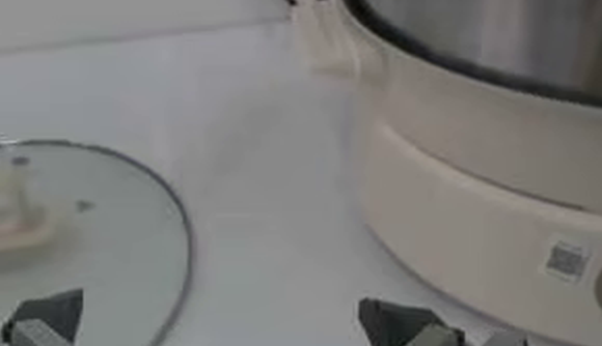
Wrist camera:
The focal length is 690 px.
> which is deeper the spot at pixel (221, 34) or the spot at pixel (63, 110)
the spot at pixel (221, 34)
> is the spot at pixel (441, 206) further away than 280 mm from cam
yes
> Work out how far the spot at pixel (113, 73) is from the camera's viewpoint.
around 633 mm
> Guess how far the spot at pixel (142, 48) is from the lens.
around 674 mm
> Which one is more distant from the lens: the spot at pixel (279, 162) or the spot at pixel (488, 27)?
the spot at pixel (279, 162)
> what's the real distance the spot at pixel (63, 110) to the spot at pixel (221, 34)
around 198 mm
